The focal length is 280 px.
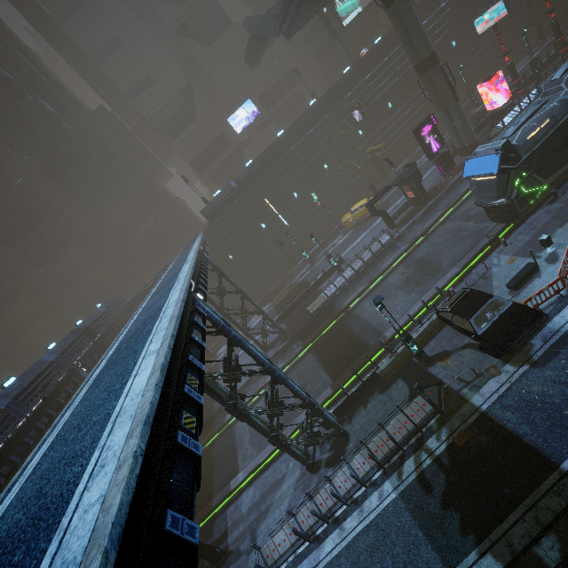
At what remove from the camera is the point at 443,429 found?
12.6 m

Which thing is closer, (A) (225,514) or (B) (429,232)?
(A) (225,514)

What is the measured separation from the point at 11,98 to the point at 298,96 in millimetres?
41257

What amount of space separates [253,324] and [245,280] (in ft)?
22.7

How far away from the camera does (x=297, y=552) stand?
1308cm

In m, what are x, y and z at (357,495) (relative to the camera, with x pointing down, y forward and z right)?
(9.75, 13.08, 3.37)

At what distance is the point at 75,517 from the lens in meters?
2.89

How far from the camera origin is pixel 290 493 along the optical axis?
15.5m

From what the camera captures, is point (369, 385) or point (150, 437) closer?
point (150, 437)

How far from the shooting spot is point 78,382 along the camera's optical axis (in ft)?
78.1

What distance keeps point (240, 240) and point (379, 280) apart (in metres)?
19.9

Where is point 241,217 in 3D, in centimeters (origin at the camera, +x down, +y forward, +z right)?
(-872, 3744, -556)

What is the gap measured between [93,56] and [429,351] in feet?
190

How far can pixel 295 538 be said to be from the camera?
13.3m

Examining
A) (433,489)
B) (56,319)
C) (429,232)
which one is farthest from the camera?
(56,319)

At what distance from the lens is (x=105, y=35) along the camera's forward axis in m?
41.3

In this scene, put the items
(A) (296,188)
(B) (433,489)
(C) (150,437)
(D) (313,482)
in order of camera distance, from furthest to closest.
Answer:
(A) (296,188)
(D) (313,482)
(B) (433,489)
(C) (150,437)

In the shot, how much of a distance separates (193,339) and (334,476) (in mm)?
11537

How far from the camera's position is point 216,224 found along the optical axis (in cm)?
3684

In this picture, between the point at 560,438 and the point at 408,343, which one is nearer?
the point at 560,438

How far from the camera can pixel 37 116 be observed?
38781mm

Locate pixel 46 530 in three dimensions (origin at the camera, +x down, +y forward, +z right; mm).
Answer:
(2744, 3164, -2645)

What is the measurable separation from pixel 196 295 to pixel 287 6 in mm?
27632
